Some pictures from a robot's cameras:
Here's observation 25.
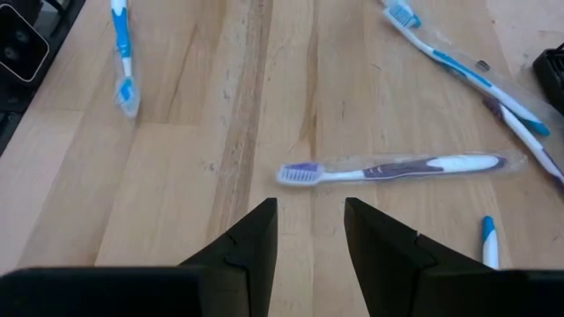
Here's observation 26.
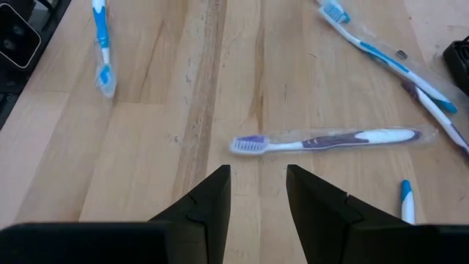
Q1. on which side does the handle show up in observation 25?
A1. right

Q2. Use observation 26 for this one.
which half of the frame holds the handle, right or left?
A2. right

